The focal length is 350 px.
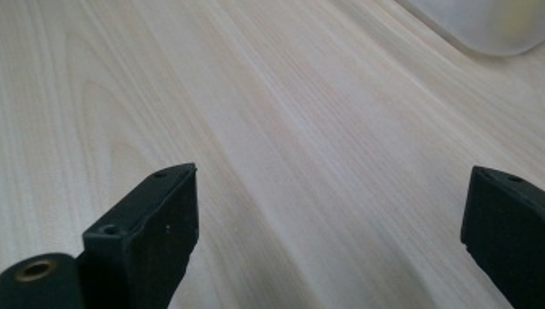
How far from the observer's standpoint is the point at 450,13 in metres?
0.16

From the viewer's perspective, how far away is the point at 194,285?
0.12 m

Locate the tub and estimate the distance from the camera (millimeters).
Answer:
(503, 4), 137 millimeters

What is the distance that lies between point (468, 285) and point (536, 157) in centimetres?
6.5

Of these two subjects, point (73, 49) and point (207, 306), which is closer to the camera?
point (207, 306)

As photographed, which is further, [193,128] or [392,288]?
[193,128]

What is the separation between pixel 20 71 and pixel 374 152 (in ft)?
0.58

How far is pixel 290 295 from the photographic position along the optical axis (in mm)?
118

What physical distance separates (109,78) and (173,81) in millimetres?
32

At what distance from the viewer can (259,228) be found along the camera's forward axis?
13.0cm

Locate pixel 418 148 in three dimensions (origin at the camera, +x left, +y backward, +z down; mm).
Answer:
(-61, -143, -3)

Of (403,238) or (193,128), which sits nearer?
(403,238)

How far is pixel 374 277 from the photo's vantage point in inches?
4.65

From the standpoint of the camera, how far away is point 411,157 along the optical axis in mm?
141

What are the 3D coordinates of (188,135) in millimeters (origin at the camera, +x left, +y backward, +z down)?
(36, -155, -8)

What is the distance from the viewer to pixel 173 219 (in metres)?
0.08

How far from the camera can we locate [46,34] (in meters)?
0.20

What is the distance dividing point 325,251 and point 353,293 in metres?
0.02
